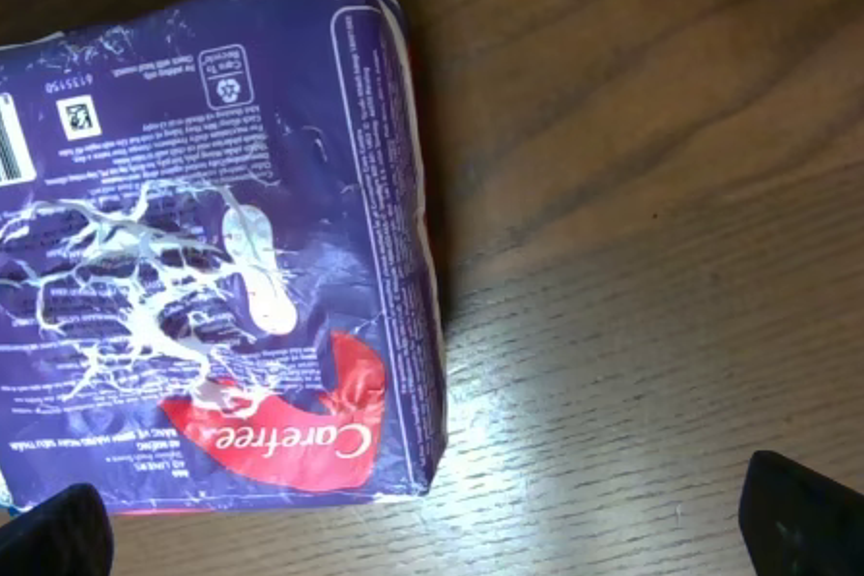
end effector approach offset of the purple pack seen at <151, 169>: 5.8 centimetres
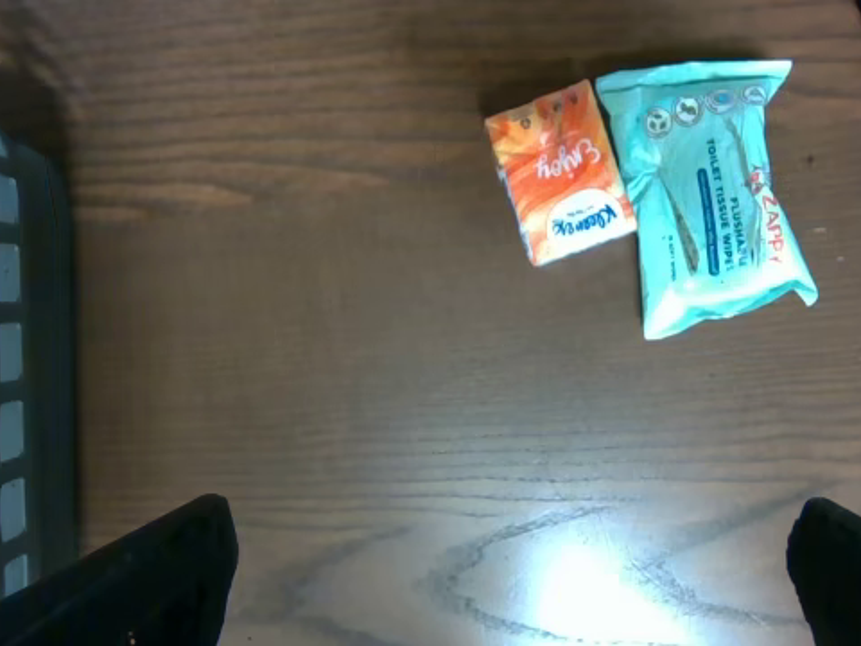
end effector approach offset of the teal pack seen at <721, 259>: 17.4 centimetres
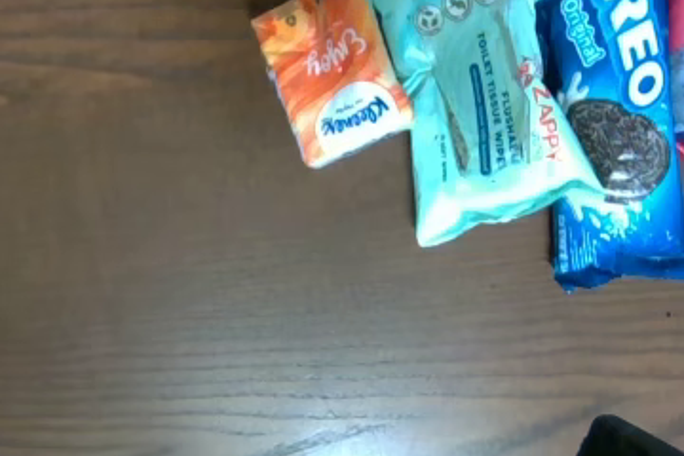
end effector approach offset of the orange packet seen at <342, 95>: 19.9 centimetres
